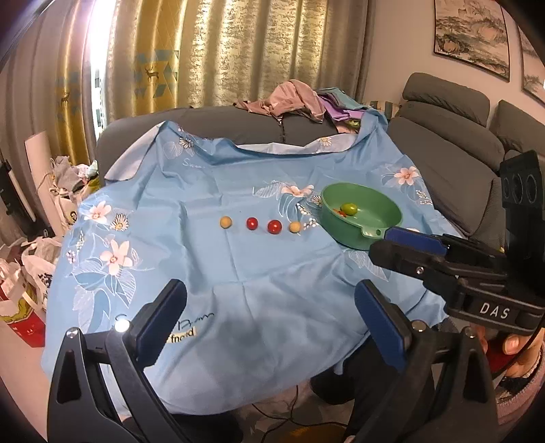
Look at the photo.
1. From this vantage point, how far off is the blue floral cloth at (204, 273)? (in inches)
13.6 inches or so.
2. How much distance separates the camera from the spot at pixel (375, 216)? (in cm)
Somewhere near 51.9 centimetres.
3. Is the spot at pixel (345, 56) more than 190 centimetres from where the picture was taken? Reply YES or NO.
NO
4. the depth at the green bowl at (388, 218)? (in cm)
Roughly 47.8 centimetres from the viewpoint.
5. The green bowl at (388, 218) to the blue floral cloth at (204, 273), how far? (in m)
It's about 0.447 metres.
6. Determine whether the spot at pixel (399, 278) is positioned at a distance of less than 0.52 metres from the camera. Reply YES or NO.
YES
